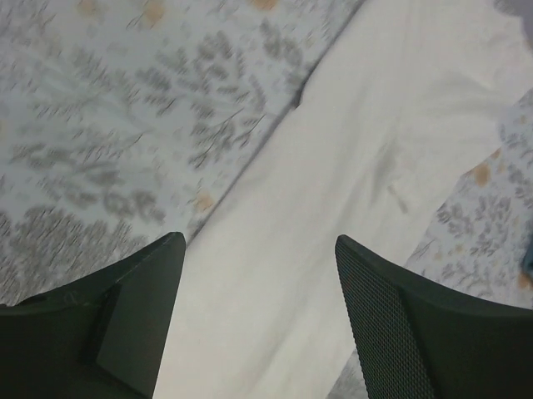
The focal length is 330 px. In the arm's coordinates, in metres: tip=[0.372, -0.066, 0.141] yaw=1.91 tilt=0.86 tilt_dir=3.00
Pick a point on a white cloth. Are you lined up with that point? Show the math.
White cloth: pixel (405, 99)
Going straight down, the gripper lands at: (185, 206)
Gap right in the image: about 0.235 m
Gap up in the image: about 0.100 m
Image right, in the arm's axes = (cos(yaw), sin(yaw)) = (cos(1.91), sin(1.91)) = (-0.333, 0.943)
Image up, in the arm's axes = (-sin(yaw), cos(yaw)) = (-0.943, -0.333)
Move = gap right * image right + gap up * image up = 0.235 * (-0.333, 0.943) + 0.100 * (-0.943, -0.333) = (-0.173, 0.188) m
New position = tip + move = (0.372, -0.066) + (-0.173, 0.188) = (0.199, 0.122) m
Length of the move = sqrt((-0.173)^2 + 0.188^2) = 0.255 m
Lined up (within 0.02 m)? 0.255 >= 0.02, so no
